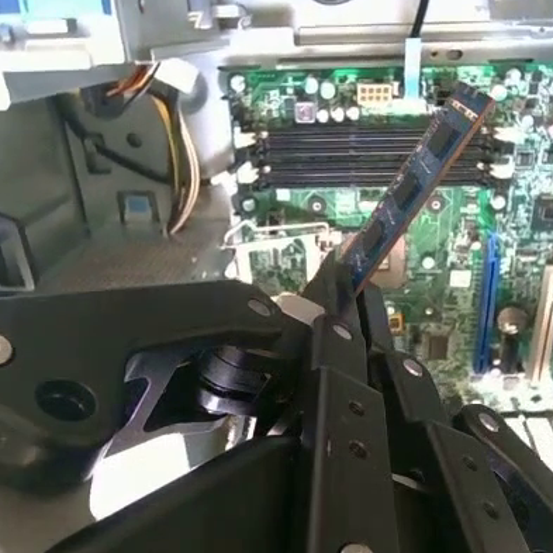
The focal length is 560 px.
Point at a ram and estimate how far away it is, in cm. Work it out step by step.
Position in the image: (418, 186)
Edge pixels: (349, 269), (478, 91)
Span in pixels = sqrt((478 - 349)**2 + (269 - 91)**2) = 220 px
Actual span ~ 5.6 cm
Depth = focal length * actual span / span in pixels = 560 * 5.6 / 220 = 14.3 cm
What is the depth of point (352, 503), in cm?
7.1
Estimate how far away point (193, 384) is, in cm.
10.5
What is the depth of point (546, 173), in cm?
33.8
